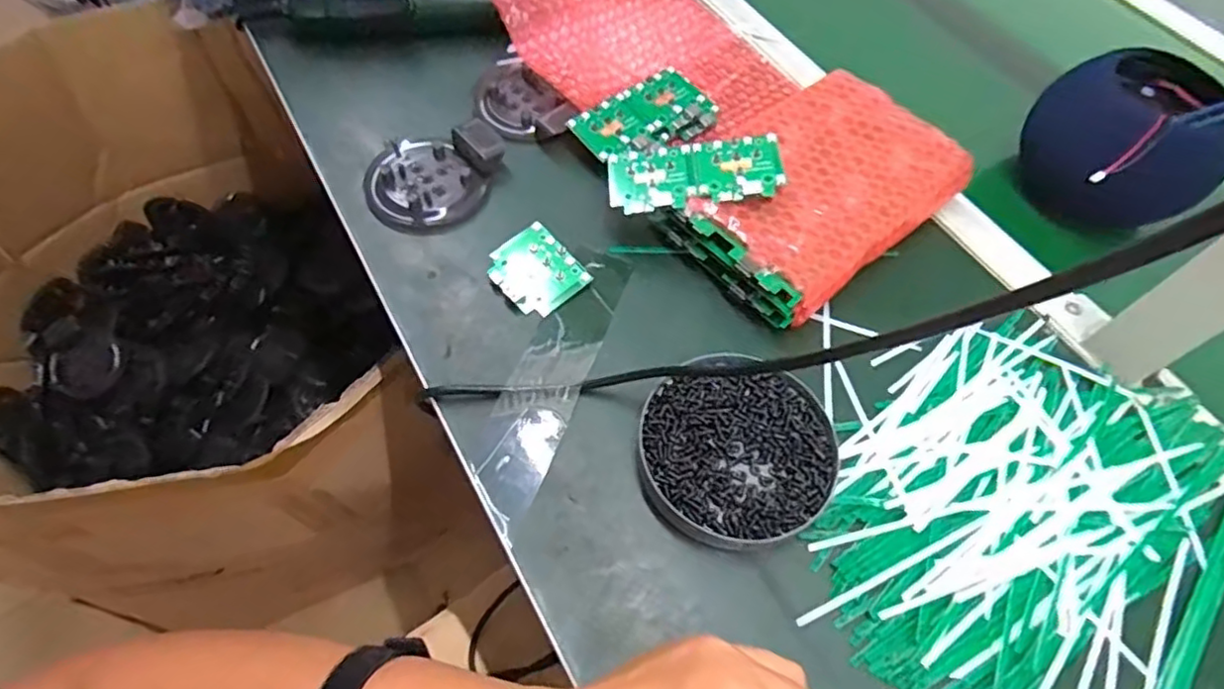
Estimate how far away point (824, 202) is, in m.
0.445
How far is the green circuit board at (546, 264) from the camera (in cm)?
43.8
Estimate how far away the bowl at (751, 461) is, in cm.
37.2
